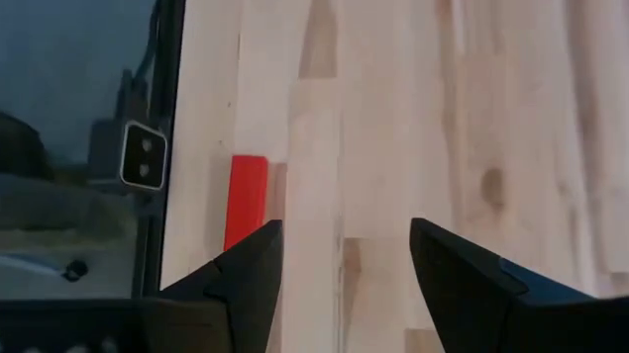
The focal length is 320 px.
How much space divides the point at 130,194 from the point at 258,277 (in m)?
0.23

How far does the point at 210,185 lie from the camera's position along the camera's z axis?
10.13 inches

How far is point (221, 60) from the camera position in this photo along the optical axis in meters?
0.28

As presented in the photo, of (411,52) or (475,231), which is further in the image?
(411,52)

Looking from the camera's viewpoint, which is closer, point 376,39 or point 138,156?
point 138,156

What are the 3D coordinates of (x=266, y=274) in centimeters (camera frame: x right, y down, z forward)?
(-1.2, 2.6, 8.4)

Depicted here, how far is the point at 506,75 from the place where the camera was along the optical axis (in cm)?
25.0

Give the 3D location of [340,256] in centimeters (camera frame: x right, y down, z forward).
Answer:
(2.0, 6.0, 24.0)

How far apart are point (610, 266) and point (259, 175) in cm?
26.1

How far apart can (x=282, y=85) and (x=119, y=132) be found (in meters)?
0.12

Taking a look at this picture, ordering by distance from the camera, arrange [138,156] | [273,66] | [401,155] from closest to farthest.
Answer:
[138,156]
[401,155]
[273,66]

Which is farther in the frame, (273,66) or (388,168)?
(273,66)

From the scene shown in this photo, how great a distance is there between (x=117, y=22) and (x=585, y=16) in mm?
406

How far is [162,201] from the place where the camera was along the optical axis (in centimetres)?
25.7

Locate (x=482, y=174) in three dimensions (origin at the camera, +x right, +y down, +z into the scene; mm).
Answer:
(128, -1, 240)

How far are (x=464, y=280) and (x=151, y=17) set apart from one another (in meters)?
0.33

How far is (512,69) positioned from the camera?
251 millimetres

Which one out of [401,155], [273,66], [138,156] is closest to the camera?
[138,156]

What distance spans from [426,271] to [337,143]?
17.1 centimetres

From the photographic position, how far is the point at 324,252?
0.24 meters

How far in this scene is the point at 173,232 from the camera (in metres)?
0.25

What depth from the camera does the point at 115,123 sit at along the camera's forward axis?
215mm

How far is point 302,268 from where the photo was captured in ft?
0.79
